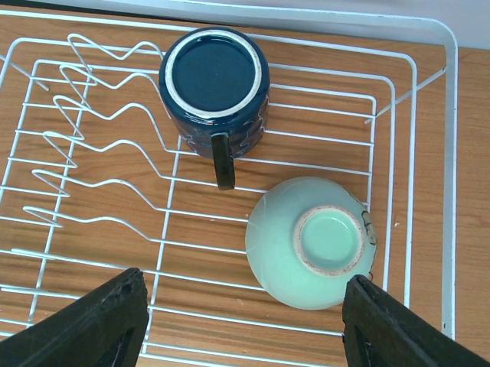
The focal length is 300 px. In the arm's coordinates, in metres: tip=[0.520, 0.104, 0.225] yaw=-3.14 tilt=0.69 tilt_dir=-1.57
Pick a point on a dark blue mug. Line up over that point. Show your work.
Dark blue mug: pixel (215, 82)
Spot straight below the gripper: (251, 258)
Offset right in the image ~ -0.025 m
Offset up in the image ~ 0.128 m
Image right, in the arm's axes = (cos(yaw), sin(yaw)) = (cos(-3.14), sin(-3.14)) = (-1.000, -0.002)
Image up, in the arm's axes = (-sin(yaw), cos(yaw)) = (0.002, -1.000)
Move = offset right * image right + offset up * image up = -0.025 * (-1.000, -0.002) + 0.128 * (0.002, -1.000) = (0.025, -0.128) m
Goal = tip + move = (0.520, 0.104) + (0.025, -0.128) = (0.545, -0.024) m
Distance to move = sqrt(0.025**2 + (-0.128)**2) = 0.130 m
Lined up to begin with (within 0.02 m)? 0.130 >= 0.02, so no
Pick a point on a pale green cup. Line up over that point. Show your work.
Pale green cup: pixel (310, 237)
Spot straight below the gripper: (251, 258)
Offset right in the image ~ 0.044 m
Offset up in the image ~ 0.017 m
Image right, in the arm's axes = (cos(yaw), sin(yaw)) = (cos(-3.14), sin(-3.14)) = (-1.000, -0.002)
Image up, in the arm's axes = (-sin(yaw), cos(yaw)) = (0.002, -1.000)
Move = offset right * image right + offset up * image up = 0.044 * (-1.000, -0.002) + 0.017 * (0.002, -1.000) = (-0.044, -0.017) m
Goal = tip + move = (0.520, 0.104) + (-0.044, -0.017) = (0.476, 0.087) m
Distance to move = sqrt((-0.044)**2 + (-0.017)**2) = 0.047 m
Lined up to begin with (within 0.02 m)? 0.047 >= 0.02, so no
